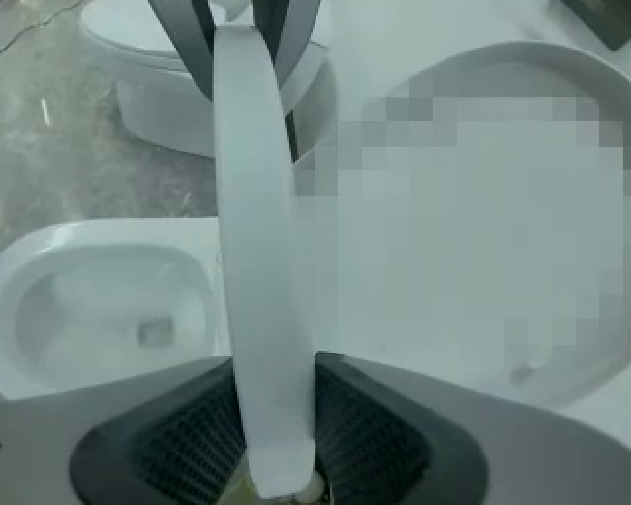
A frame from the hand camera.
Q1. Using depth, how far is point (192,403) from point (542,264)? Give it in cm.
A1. The distance separating point (192,403) and point (542,264) is roughly 28.3cm.

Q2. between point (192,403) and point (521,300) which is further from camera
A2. Of point (192,403) and point (521,300), the one sitting further away is point (521,300).

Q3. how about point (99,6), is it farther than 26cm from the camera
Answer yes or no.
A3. Yes

